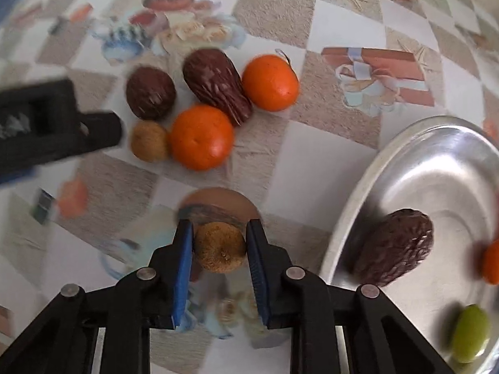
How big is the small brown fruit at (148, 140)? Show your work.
Actual size: about 2.3 cm
Edges: (148, 120), (148, 162)
Size in the image = 162 - 120 = 42 px
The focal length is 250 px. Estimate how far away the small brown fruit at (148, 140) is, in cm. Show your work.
Distance from the camera = focal length * actual size / size in the image = 250 * 2.3 / 42 = 13.7 cm
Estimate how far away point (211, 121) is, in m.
0.125
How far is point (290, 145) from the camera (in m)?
0.146
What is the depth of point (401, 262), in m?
0.096
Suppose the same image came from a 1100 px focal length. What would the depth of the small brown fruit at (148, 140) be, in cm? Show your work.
Distance from the camera = focal length * actual size / size in the image = 1100 * 2.3 / 42 = 60.2 cm
